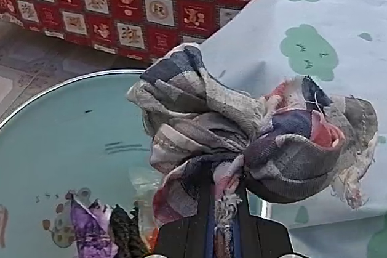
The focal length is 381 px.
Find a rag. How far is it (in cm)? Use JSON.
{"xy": [251, 133], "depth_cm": 11.8}
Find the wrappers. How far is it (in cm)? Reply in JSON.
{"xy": [92, 235], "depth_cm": 31.6}
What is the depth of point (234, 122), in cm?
12.1
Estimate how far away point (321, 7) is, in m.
0.354
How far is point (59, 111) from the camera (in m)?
0.309
